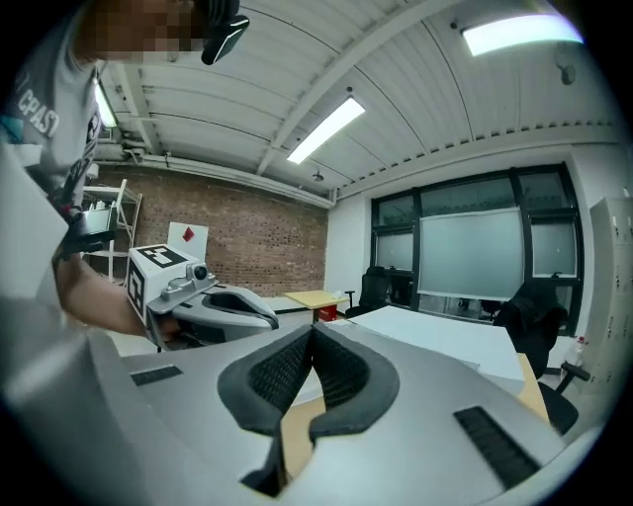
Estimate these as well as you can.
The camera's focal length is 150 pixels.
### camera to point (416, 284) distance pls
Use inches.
91.1 inches

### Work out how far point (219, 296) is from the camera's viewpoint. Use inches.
6.6 inches

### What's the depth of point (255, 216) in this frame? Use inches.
111.1 inches

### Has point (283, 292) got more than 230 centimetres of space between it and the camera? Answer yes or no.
Yes

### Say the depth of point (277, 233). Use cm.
311.0 centimetres

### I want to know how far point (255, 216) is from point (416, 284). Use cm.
327.1 centimetres

